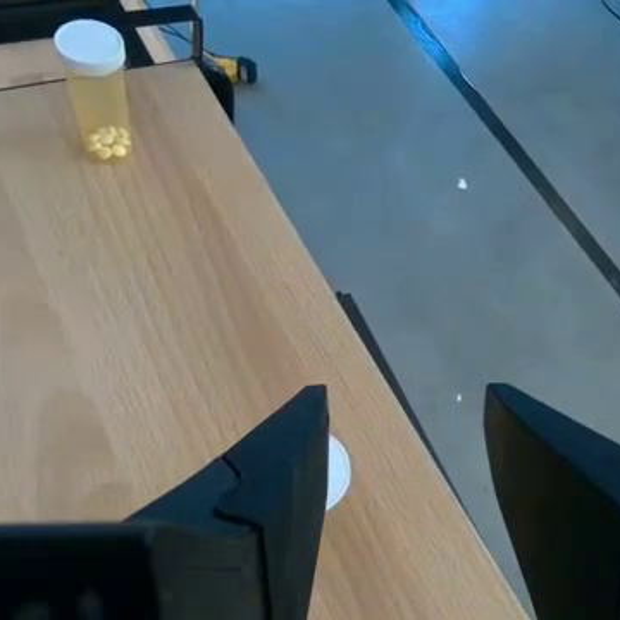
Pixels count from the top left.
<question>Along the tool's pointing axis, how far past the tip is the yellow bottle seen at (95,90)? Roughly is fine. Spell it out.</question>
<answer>Sixteen centimetres</answer>
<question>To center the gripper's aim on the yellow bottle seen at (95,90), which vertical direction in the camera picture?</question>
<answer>Up</answer>
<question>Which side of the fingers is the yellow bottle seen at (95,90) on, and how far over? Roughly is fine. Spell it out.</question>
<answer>Thirteen centimetres to the left</answer>
